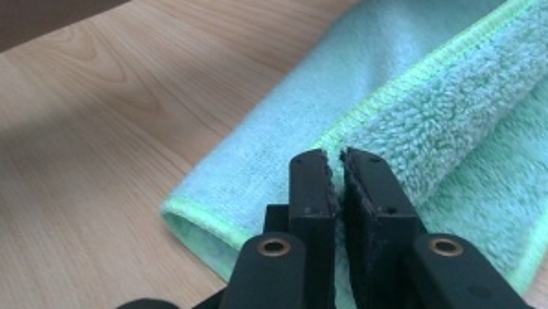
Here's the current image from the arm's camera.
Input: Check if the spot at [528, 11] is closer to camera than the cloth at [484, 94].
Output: no
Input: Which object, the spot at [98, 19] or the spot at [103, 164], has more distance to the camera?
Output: the spot at [98, 19]
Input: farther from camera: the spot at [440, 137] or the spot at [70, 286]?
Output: the spot at [70, 286]
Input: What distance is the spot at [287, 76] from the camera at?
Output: 19.3 cm
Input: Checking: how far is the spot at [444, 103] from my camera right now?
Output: 11.7 cm
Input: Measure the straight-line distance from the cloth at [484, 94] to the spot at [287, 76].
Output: 9.4 cm
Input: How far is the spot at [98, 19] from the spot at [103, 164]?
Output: 14.5 cm
